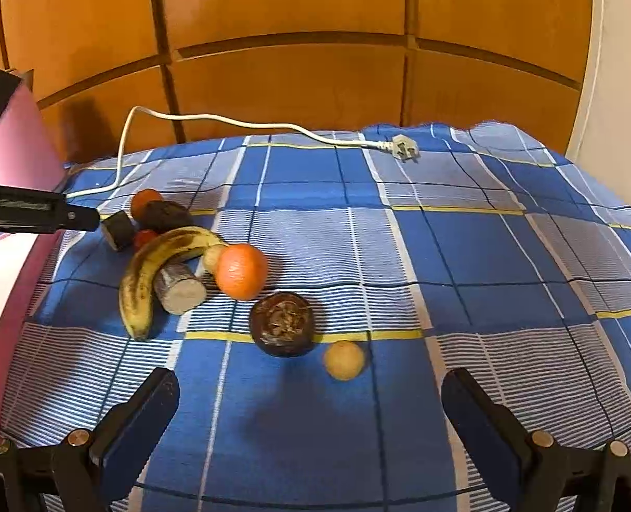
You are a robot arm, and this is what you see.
Of pixel column 349, row 405 and pixel column 420, row 155, the one nearer the lens is pixel column 349, row 405.
The range from the camera to pixel column 125, row 349 is nineteen centimetres.
Seen from the camera, pixel column 476, row 342 lies at a depth of twenty centimetres.
Looking at pixel column 302, row 62 and pixel column 469, row 256, the one further back is pixel column 302, row 62.
